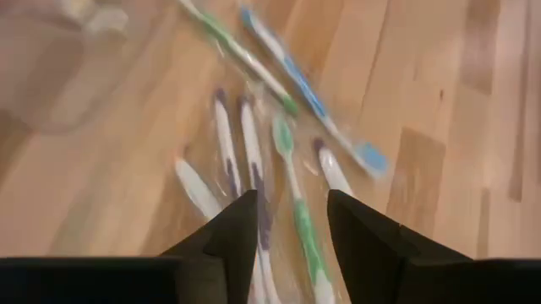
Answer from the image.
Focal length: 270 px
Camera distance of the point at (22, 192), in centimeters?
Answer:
About 17.4cm.
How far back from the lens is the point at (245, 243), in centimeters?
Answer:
Roughly 7.4cm from the viewpoint.
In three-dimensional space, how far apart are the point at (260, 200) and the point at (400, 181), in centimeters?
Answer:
About 12.2cm, straight-line.
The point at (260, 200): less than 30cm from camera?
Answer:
yes
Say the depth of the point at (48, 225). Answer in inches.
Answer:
Around 6.8in.
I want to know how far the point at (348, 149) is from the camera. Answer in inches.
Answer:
Close to 9.1in.
